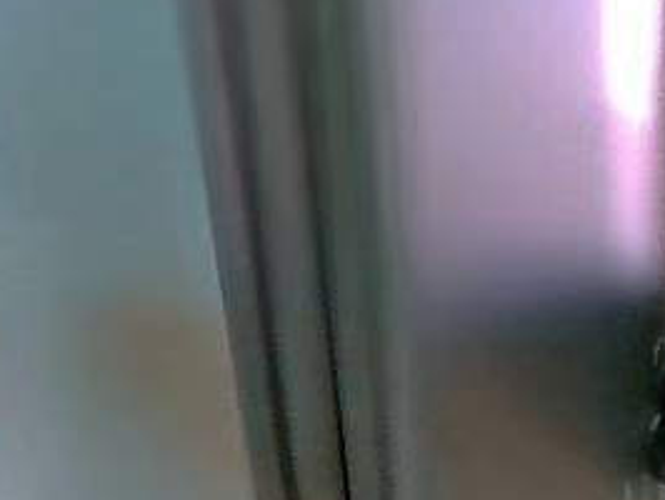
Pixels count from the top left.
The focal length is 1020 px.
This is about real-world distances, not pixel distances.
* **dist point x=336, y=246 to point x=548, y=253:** 18 mm.
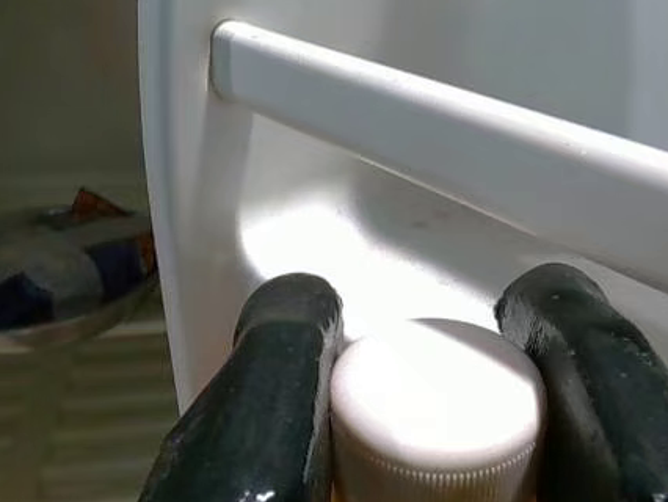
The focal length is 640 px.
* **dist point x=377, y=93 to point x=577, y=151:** 41 mm.
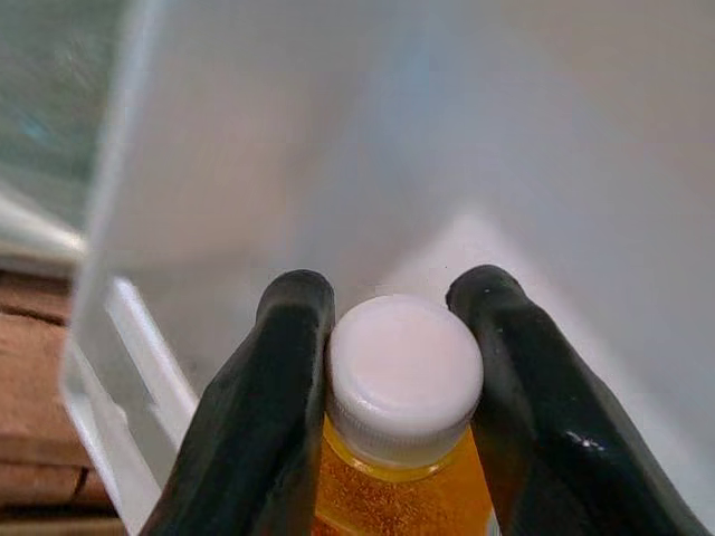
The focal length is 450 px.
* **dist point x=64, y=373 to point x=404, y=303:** 198 mm.
